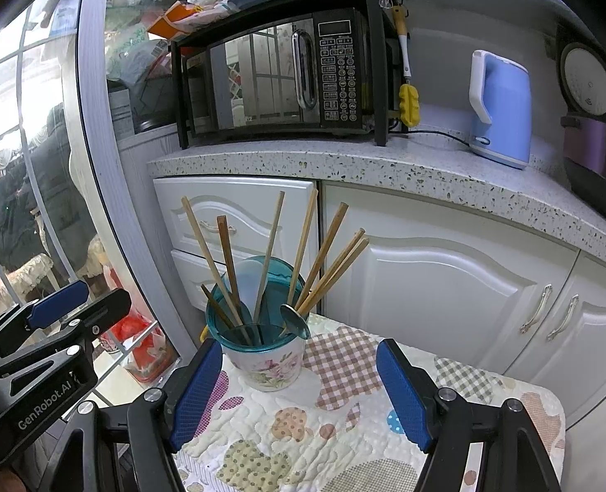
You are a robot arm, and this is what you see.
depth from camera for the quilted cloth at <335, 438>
It's about 9.3 in away.
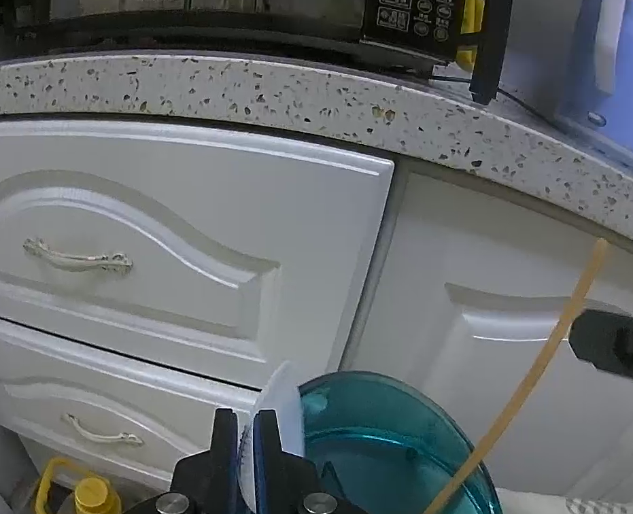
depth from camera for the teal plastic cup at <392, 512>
It's about 6.7 in away.
